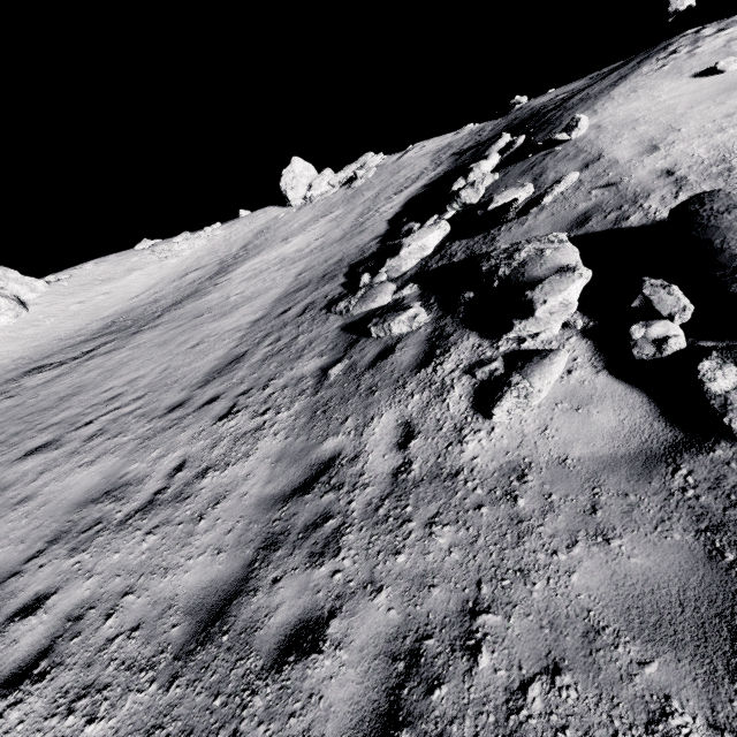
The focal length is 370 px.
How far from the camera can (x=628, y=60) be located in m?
14.4

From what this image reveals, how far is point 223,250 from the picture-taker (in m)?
27.0

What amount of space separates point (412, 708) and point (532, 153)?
1192 cm

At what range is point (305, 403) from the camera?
6539 millimetres

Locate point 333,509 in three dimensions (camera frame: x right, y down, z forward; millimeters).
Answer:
(-414, 1664, 4348)

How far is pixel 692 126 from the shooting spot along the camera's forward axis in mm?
7004

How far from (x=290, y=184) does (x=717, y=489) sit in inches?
1261

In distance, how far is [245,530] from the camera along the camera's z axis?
4.67m

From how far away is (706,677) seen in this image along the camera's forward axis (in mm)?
2086

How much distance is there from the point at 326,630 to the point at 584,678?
1960mm

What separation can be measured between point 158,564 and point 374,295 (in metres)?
6.23

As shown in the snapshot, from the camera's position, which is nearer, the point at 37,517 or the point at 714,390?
the point at 714,390

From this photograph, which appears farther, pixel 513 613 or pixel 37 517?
pixel 37 517

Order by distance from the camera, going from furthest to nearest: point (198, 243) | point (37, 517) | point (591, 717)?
point (198, 243) > point (37, 517) > point (591, 717)

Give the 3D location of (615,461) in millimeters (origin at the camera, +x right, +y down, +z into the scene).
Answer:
(2281, 856, 3402)

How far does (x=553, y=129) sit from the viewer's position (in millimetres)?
10719

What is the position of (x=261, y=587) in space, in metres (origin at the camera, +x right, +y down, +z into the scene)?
(-1.11, 2.28, 3.84)

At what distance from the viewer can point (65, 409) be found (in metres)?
11.1

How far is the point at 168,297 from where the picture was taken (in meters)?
21.5

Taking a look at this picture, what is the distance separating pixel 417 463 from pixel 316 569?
5.13ft

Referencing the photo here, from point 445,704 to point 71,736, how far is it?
11.2ft

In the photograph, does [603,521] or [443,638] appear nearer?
[443,638]

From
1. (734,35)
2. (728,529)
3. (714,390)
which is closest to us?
(728,529)
